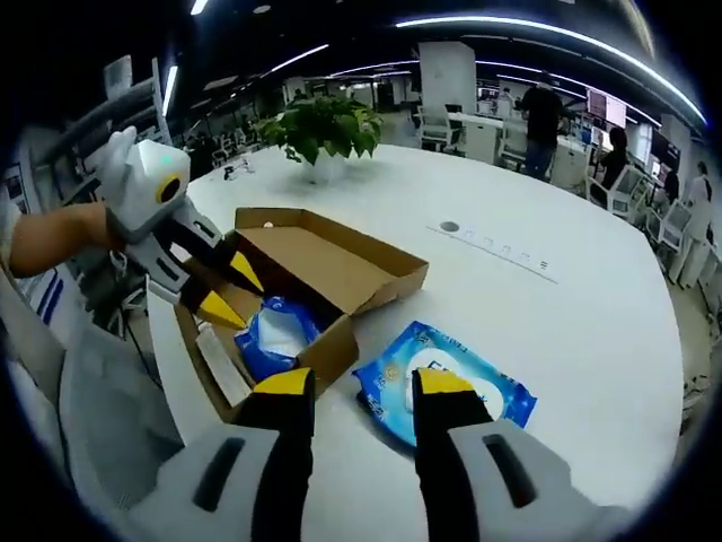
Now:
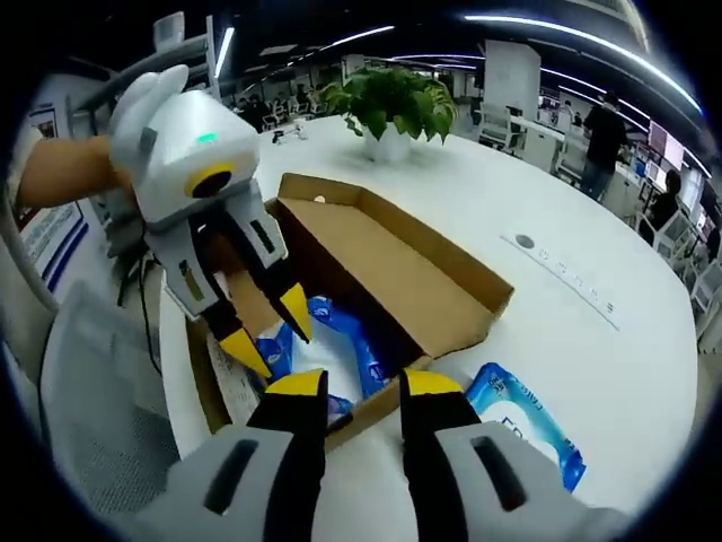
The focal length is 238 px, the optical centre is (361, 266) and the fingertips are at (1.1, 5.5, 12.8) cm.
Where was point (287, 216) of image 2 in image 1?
[243, 242]
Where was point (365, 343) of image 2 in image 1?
[310, 322]
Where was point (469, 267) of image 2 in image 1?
[385, 251]
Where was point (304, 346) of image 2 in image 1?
[266, 331]
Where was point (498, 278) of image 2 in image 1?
[411, 256]
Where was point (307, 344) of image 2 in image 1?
[269, 330]
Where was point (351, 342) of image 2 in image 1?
[300, 323]
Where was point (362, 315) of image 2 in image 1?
[306, 302]
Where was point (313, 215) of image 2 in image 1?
[263, 237]
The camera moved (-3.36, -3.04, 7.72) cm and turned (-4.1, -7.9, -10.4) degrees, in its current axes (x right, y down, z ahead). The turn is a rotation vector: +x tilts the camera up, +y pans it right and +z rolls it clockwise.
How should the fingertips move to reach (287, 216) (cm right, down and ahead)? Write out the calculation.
In image 1: (243, 242)
Lens distortion: small
Without the rotation = (243, 242) rotated by (4.1, 7.9, 10.4) degrees = (288, 209)
Shift in y = 209 - 216 = -7 px, too small to triangulate
Estimated depth ≈ 29.9 cm
Right of the camera ≈ -9.9 cm
Down from the camera ≈ -6.7 cm
From the fingertips = (right, down, depth) - fingertips = (-9.9, -6.7, 29.9) - (1.1, 5.5, 12.8) = (-11.0, -12.2, 17.1) cm
Between the fingers? no
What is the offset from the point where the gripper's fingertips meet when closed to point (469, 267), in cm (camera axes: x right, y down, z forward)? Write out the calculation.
In image 1: (385, 251)
Lens distortion: too large to triangulate
Estimated depth ≈ 26.8 cm
Right of the camera ≈ 13.1 cm
Down from the camera ≈ 0.0 cm
From the fingertips = (right, down, depth) - fingertips = (13.1, 0.0, 26.8) - (1.1, 5.5, 12.8) = (12.0, -5.5, 14.0) cm
Between the fingers? no
